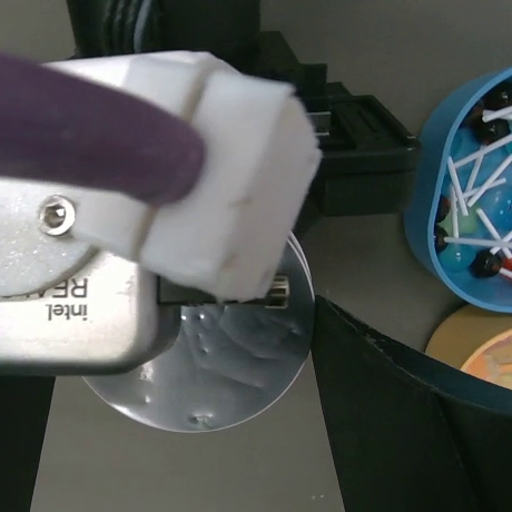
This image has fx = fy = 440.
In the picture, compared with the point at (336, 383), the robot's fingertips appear higher.
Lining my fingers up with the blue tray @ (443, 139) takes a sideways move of 0.102 m right.
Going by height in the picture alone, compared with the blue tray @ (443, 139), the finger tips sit lower.
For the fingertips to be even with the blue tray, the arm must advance 0.065 m.
